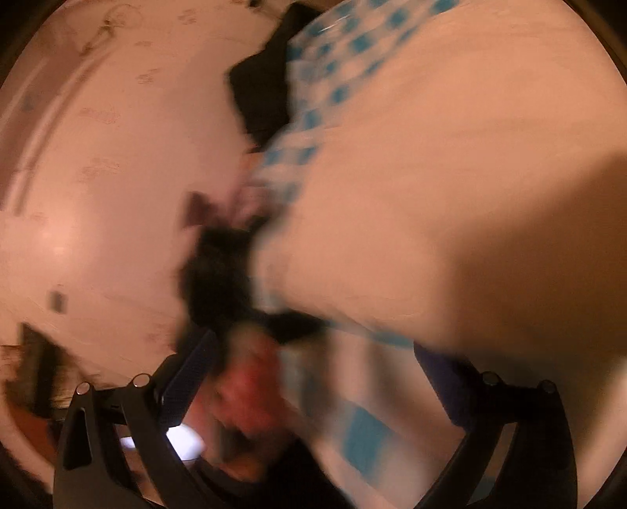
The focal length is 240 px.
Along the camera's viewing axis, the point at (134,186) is 26.9 inches out.
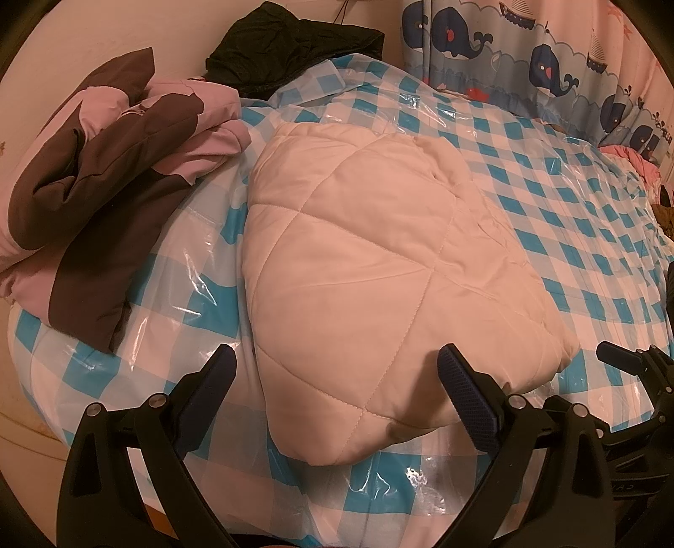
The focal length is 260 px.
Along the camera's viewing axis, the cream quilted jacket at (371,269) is 6.0 inches out.
